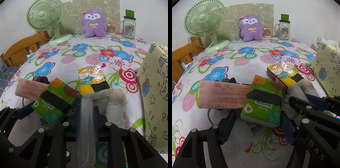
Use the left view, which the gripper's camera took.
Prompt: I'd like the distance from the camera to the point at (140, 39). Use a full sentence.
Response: From the look of it, the point at (140, 39) is 36.6 centimeters from the camera.

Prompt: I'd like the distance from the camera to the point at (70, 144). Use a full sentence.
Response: From the look of it, the point at (70, 144) is 9.8 centimeters from the camera.

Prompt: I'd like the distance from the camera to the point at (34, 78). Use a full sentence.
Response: From the look of it, the point at (34, 78) is 16.1 centimeters from the camera.

